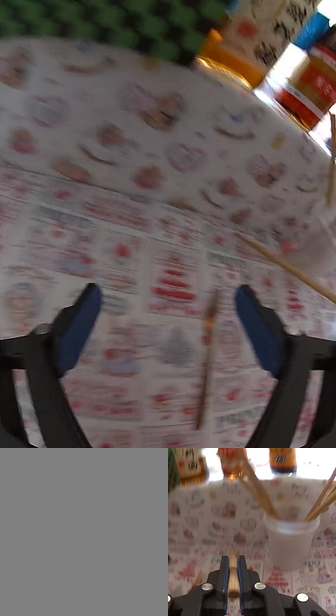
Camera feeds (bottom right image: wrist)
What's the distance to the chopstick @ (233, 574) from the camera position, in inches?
4 in
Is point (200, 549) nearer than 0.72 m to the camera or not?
Yes
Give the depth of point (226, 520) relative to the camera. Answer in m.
0.29 m
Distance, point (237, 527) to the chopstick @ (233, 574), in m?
0.21 m
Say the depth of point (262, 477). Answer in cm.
25 cm
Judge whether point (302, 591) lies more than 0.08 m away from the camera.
Yes
